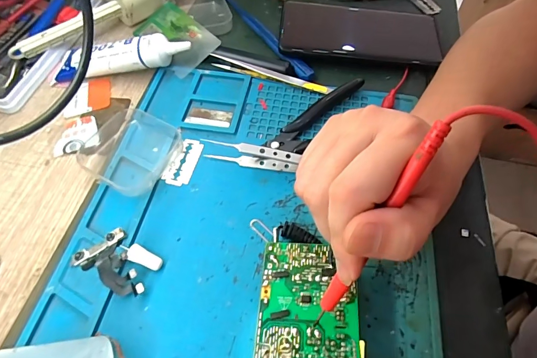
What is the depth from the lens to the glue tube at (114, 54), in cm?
33.0
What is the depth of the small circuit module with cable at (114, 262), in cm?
23.7
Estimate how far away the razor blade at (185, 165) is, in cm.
28.8
